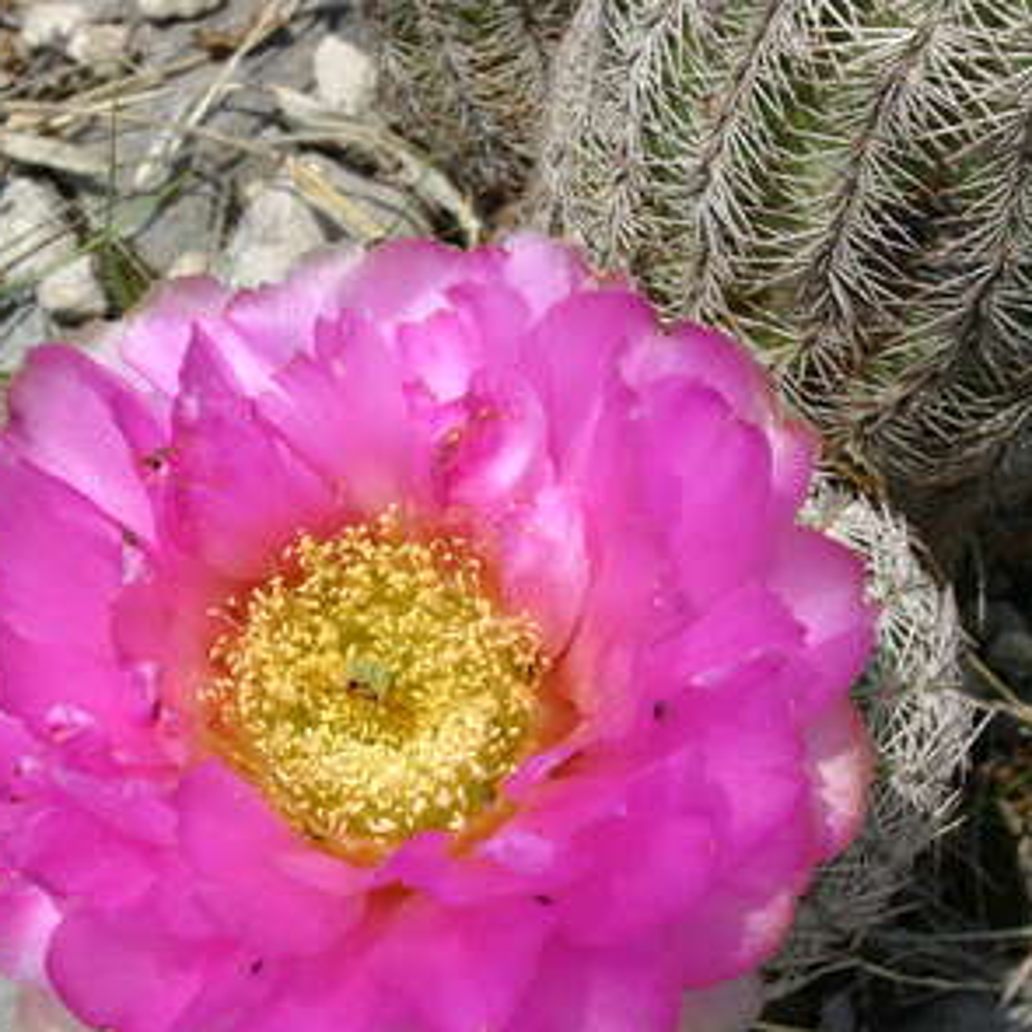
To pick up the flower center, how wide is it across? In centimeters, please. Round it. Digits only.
3
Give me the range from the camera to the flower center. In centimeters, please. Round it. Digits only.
23
